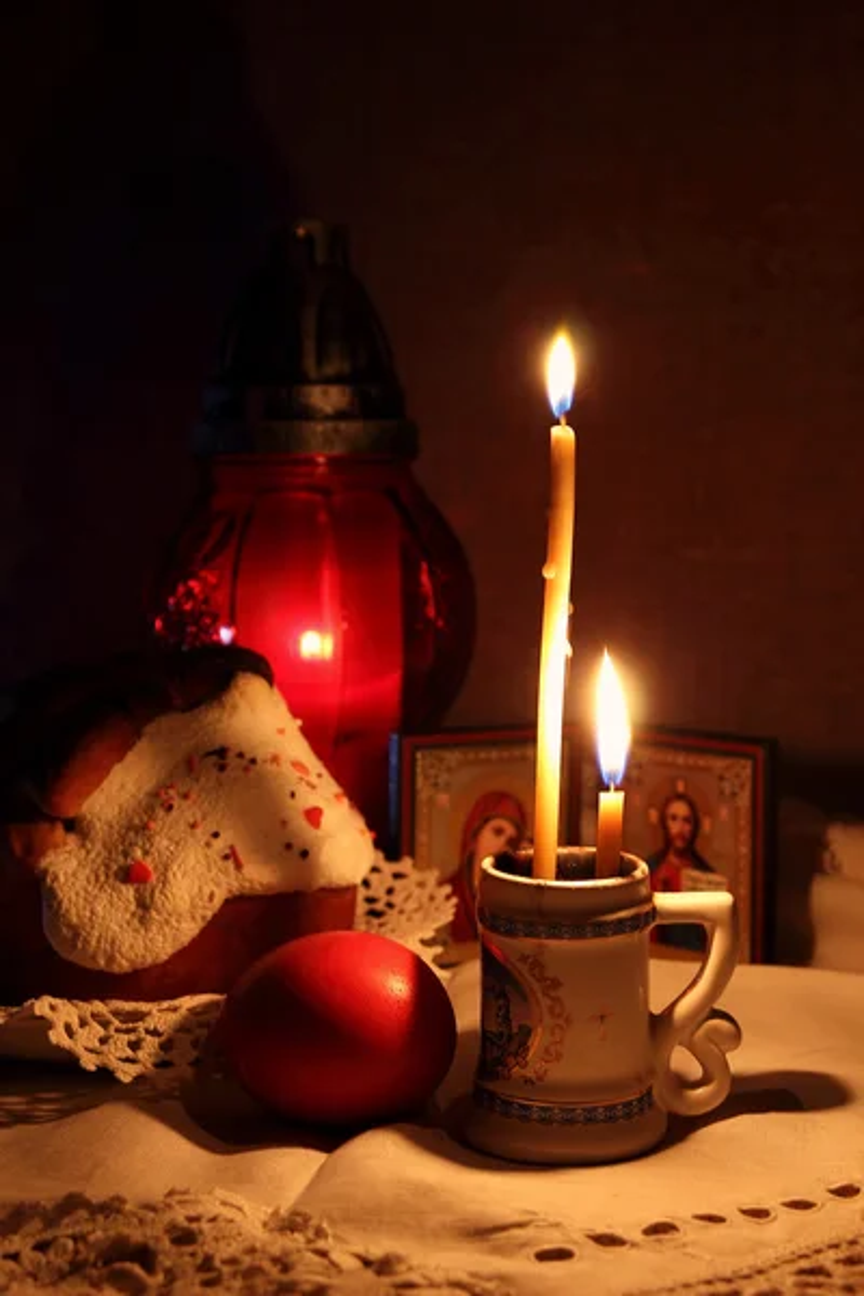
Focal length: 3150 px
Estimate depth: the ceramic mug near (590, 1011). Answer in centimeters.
73 centimeters
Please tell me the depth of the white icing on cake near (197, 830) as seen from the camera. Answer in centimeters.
80 centimeters
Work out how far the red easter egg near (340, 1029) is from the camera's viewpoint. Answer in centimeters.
73 centimeters
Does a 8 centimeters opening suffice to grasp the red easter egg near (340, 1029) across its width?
yes
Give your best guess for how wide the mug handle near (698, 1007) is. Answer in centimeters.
2 centimeters
